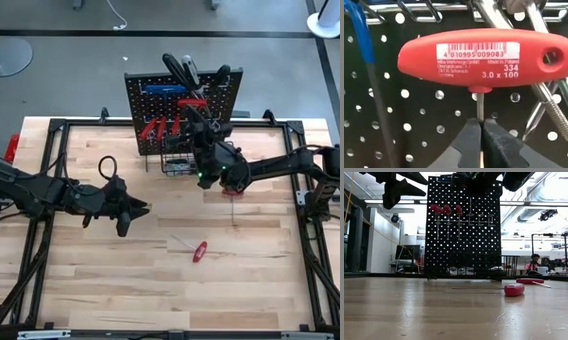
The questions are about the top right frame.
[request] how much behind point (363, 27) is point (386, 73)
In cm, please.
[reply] 2.8 cm
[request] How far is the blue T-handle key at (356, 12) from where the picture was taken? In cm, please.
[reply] 11.8 cm
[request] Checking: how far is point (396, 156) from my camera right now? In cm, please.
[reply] 15.4 cm
